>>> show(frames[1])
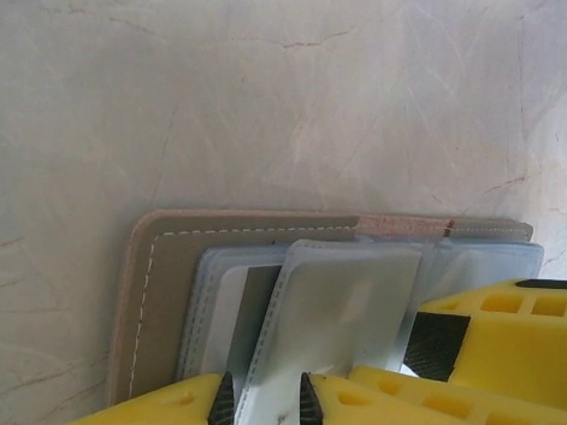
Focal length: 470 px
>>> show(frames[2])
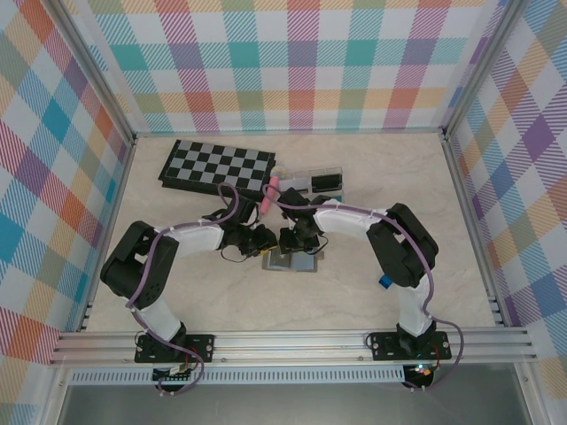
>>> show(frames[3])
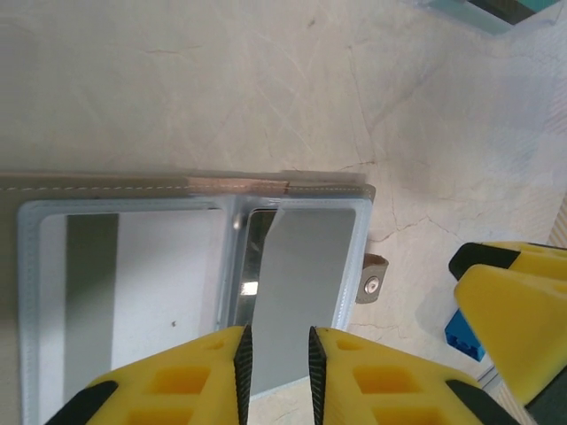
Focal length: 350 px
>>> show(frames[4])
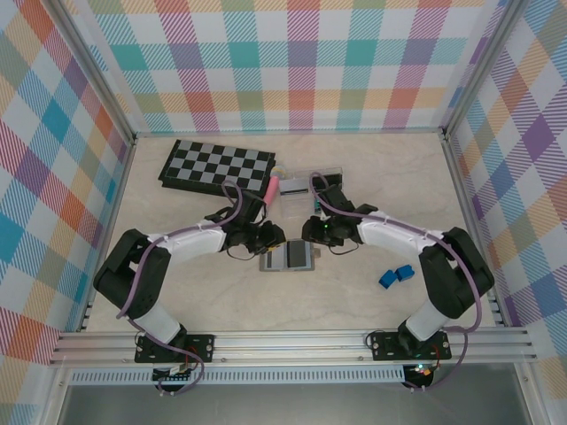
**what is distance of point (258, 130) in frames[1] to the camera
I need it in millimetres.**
Close to 91 mm.

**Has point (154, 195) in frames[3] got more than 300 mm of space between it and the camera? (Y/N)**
N

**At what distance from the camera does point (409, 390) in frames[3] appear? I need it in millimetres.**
Somewhere near 63 mm.

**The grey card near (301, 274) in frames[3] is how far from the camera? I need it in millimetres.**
Its depth is about 150 mm.

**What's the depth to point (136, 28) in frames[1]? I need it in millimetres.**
Around 70 mm.

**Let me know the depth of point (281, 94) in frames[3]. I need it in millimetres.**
The depth is 130 mm.

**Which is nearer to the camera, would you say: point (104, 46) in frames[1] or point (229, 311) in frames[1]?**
Point (104, 46) in frames[1], I think.

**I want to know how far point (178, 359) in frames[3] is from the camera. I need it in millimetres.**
70 mm.

